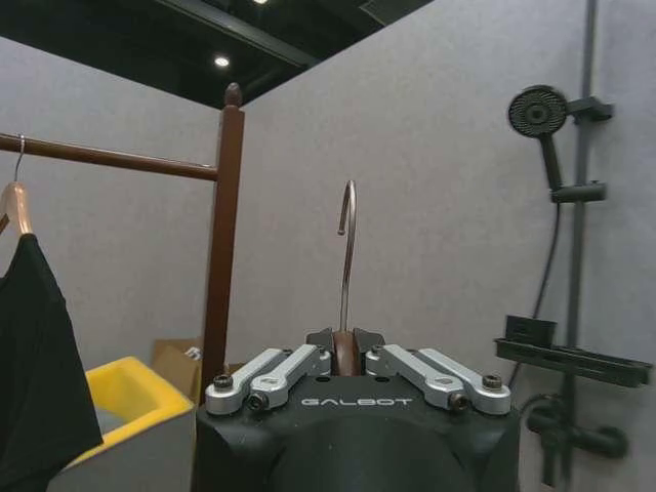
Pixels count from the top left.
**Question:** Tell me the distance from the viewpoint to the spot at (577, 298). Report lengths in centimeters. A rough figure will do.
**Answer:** approximately 88 cm

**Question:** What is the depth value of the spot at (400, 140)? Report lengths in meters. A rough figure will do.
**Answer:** approximately 1.41 m

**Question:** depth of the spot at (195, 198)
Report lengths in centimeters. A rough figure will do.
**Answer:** approximately 231 cm

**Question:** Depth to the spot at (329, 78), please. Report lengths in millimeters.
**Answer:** approximately 1783 mm

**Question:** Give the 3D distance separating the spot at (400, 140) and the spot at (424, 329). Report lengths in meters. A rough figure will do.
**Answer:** approximately 0.65 m

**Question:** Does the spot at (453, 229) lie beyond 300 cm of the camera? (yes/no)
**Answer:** no

